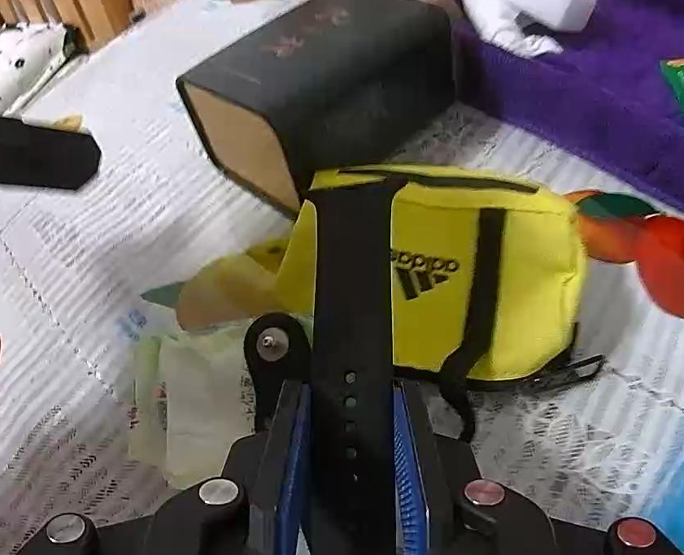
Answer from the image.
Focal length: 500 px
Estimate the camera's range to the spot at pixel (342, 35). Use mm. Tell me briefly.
The spot at pixel (342, 35) has a depth from the camera of 203mm.
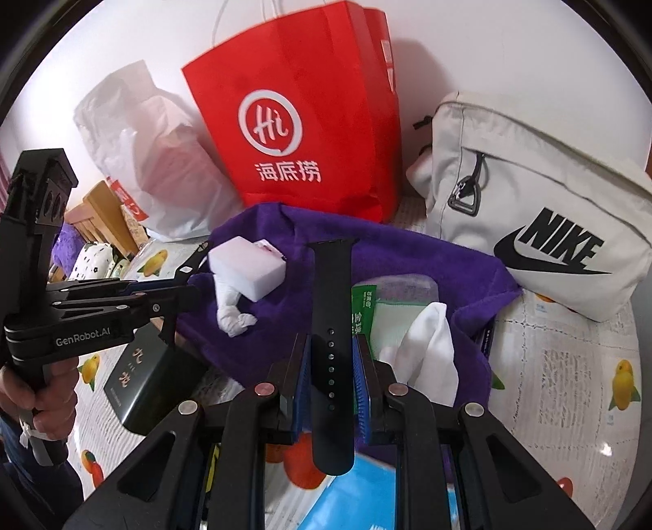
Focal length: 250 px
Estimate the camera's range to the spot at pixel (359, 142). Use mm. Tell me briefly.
The spot at pixel (359, 142) has a depth from the camera of 220mm.
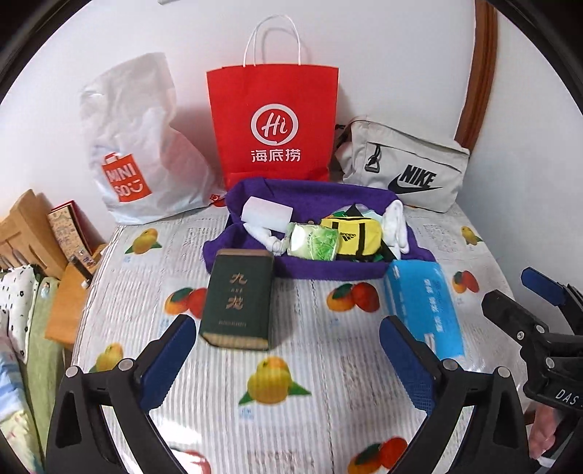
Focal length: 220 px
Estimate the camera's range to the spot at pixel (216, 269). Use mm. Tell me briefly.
The spot at pixel (216, 269) has a depth from the camera of 275mm.
